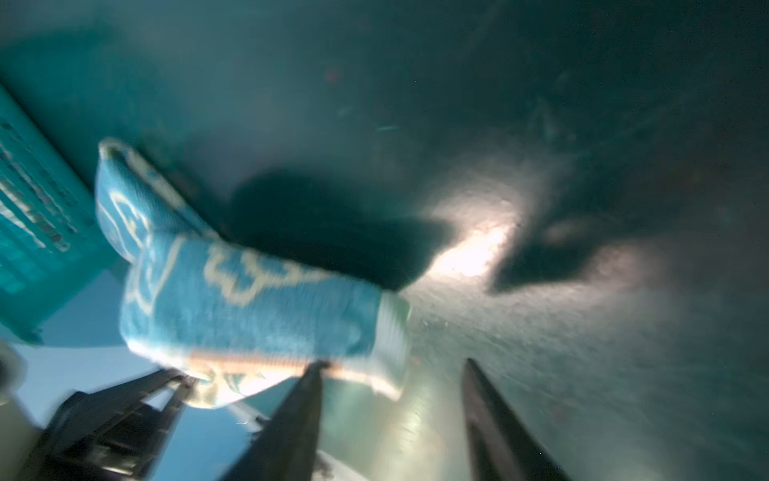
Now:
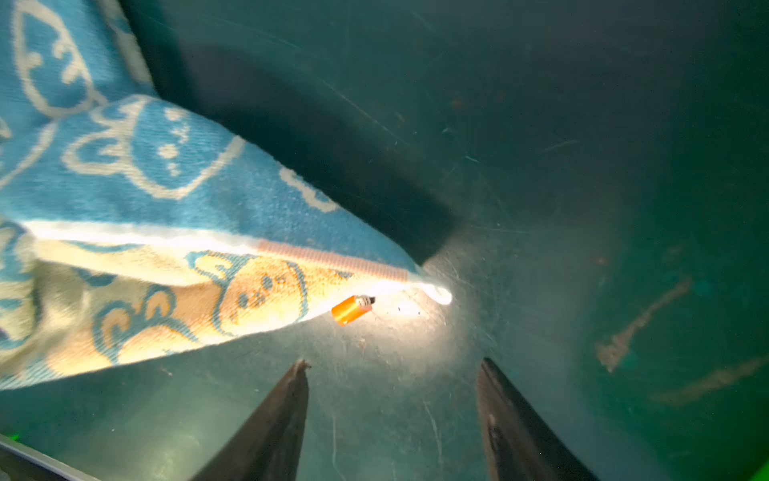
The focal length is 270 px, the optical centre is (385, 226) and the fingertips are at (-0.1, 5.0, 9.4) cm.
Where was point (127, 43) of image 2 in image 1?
[160, 186]
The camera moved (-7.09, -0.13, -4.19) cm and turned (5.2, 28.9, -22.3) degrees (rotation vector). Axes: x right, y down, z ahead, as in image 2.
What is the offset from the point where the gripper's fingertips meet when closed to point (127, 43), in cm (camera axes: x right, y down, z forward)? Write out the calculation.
Match in image 1: (160, 186)
Lens distortion: small
With the camera's turn undone = (160, 186) rotated by (-5.2, -28.9, 22.3) degrees = (-187, -16)
Parallax in x = -187 - 127 = -314 px
Pixels from centre = -187 - 385 = -572 px
Depth = (focal length * move right - pixels from centre * move ahead) / parallax = (270 * (-7.09) - (-572) * (-4.19)) / (-314) = (-1914.3 - 2396.68) / (-314) = -4310.98 / (-314) = 13.7 cm
Right of the camera ≈ -13.2 cm
Down from the camera ≈ -8.7 cm
From the fingertips = (right, down, depth) - fingertips = (-13.2, -8.7, 13.7) - (-0.1, 5.0, 9.4) = (-13.1, -13.7, 4.3) cm
If I closed now, would that point be between the fingertips? no
